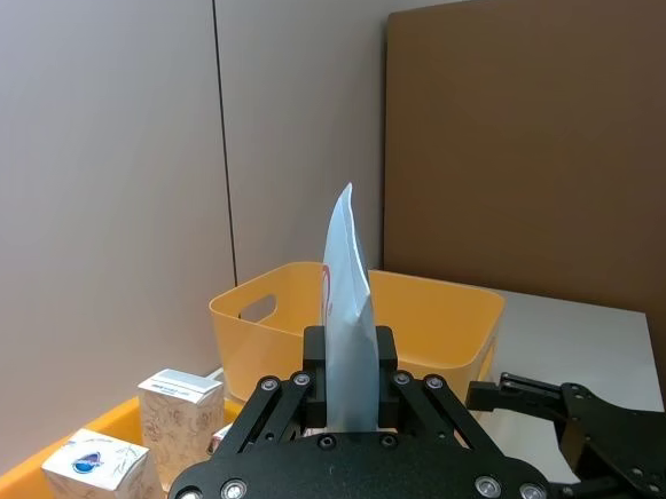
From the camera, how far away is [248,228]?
614mm

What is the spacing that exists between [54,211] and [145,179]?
0.317 ft

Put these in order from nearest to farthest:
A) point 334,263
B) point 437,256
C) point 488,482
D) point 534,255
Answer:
1. point 488,482
2. point 334,263
3. point 534,255
4. point 437,256

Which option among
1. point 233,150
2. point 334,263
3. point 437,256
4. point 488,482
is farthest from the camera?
point 437,256

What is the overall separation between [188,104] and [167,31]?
7.4 cm

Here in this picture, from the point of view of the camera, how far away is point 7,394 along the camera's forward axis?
1.227 feet

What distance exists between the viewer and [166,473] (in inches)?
15.05

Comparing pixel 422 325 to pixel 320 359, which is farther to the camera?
pixel 422 325

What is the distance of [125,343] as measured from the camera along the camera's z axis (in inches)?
18.38

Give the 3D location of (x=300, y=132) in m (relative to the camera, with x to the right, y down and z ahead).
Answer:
(-0.049, -0.178, 0.688)

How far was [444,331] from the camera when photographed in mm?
579

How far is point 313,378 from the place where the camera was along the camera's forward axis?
162 millimetres

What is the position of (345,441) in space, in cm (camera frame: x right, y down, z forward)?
(0.4, 5.9, 13.7)

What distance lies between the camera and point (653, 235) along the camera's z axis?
27.78 inches

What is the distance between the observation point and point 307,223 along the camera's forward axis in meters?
0.740

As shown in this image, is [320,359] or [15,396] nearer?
[320,359]

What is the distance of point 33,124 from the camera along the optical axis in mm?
364

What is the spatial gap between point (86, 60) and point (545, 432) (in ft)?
1.903

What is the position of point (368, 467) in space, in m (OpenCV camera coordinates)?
(0.010, 0.063, 0.128)

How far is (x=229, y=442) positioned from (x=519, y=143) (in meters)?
0.764

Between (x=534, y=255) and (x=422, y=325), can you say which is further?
(x=534, y=255)

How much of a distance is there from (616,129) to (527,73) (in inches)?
6.45

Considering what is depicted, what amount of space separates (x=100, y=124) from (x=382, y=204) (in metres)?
0.651
